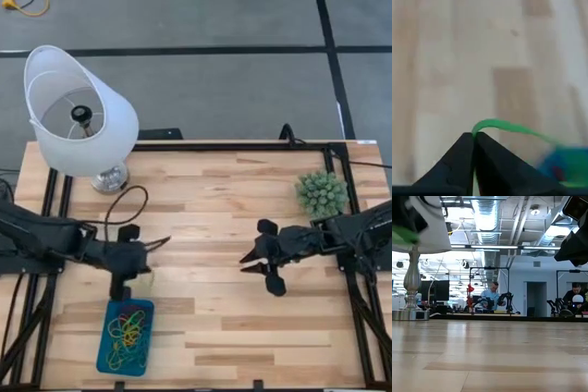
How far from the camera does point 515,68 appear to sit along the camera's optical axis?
284 millimetres

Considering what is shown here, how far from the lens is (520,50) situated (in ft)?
0.97

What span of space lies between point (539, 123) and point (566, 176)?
6.0 centimetres

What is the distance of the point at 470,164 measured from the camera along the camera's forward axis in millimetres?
73

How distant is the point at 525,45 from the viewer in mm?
298

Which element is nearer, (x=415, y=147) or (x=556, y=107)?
(x=415, y=147)

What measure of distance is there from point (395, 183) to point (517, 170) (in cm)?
18.7

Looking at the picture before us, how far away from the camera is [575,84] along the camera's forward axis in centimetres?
28.9

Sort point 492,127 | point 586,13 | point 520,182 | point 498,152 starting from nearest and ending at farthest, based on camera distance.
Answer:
point 520,182 < point 498,152 < point 492,127 < point 586,13

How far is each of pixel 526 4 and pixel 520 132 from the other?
0.584 feet

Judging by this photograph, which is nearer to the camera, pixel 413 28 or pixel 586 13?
pixel 413 28

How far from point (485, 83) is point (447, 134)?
75mm

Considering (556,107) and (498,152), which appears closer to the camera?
(498,152)

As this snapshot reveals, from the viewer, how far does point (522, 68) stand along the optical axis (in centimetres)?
28.6

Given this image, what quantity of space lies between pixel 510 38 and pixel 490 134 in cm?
12.6

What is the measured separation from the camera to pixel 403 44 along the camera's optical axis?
0.27m

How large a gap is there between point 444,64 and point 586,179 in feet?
0.64

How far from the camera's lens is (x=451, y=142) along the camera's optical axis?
240mm

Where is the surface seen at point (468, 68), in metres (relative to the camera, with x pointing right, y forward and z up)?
(-0.027, 0.275, 0.035)

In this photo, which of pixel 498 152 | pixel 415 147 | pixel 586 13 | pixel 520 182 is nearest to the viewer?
pixel 520 182

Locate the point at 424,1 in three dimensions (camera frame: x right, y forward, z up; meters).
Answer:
(-0.089, 0.304, 0.131)

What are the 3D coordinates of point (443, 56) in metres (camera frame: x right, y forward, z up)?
(-0.057, 0.276, 0.051)

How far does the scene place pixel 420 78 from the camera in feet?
0.85
